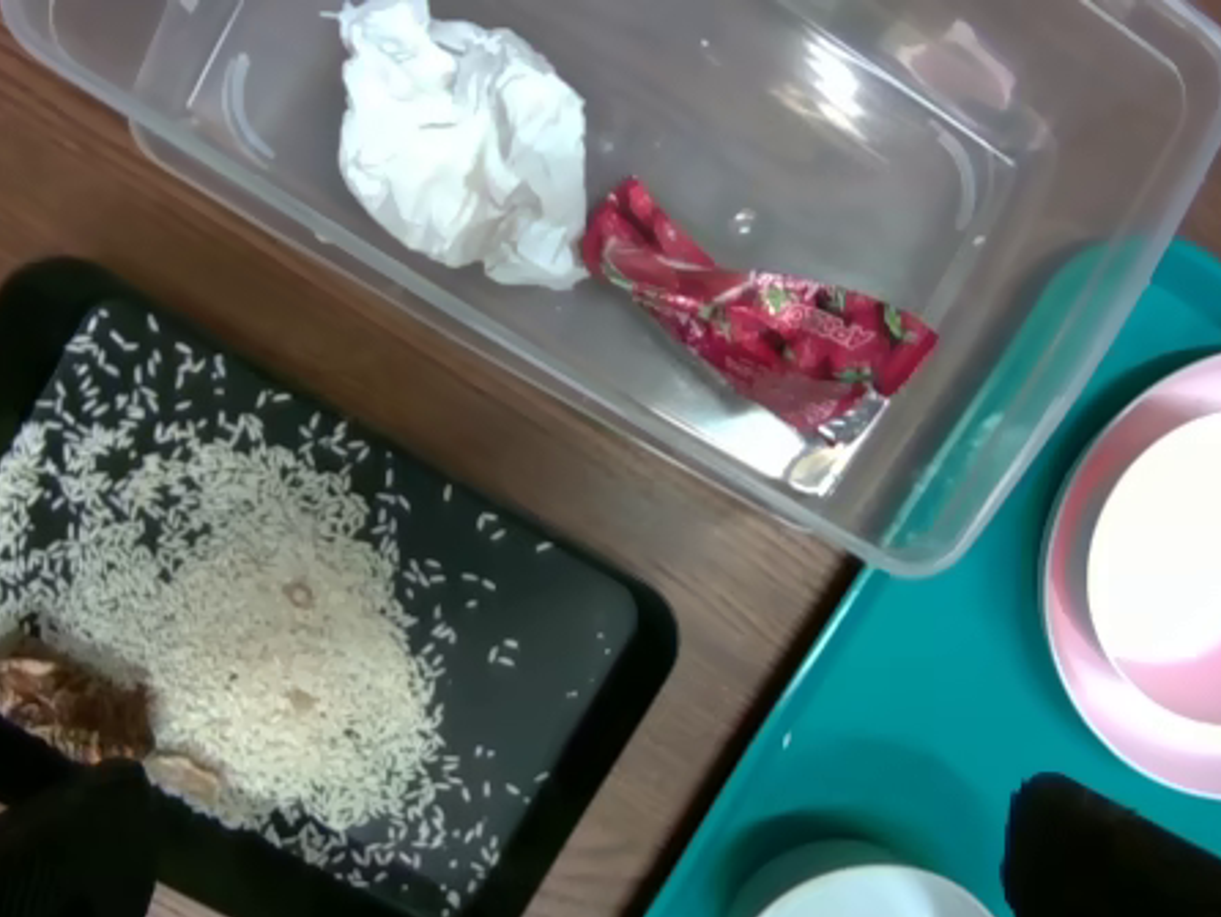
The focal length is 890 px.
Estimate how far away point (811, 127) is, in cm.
35.0
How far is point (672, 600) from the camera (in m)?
0.366
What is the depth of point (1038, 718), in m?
0.377
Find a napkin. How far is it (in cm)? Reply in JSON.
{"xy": [453, 143], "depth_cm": 30.4}
